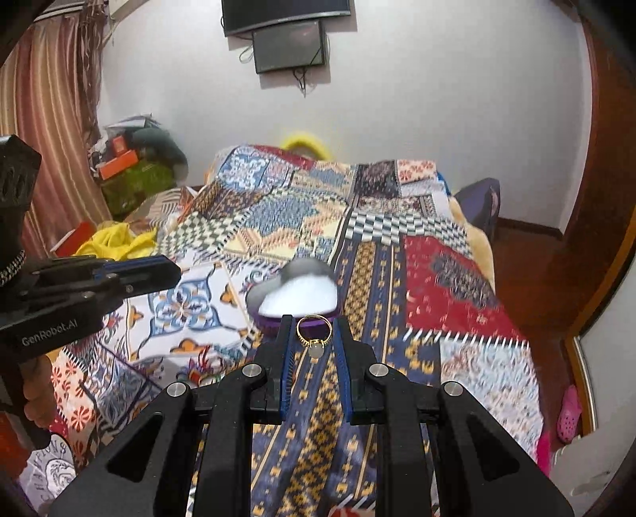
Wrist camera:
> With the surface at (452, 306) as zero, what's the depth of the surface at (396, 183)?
With the surface at (452, 306) set to zero depth, the surface at (396, 183) sits at 43.5 centimetres.
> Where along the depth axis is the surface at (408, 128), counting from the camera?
The camera depth at the surface at (408, 128) is 118.5 centimetres.
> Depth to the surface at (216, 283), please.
Relative to the camera, the surface at (216, 283) sits at a depth of 31.9 centimetres.
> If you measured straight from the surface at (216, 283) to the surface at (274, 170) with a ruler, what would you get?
The direct distance between the surface at (216, 283) and the surface at (274, 170) works out to 46.4 centimetres.
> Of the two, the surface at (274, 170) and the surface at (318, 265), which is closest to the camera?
Weighing the surface at (274, 170) against the surface at (318, 265) for camera distance, the nearer is the surface at (318, 265).
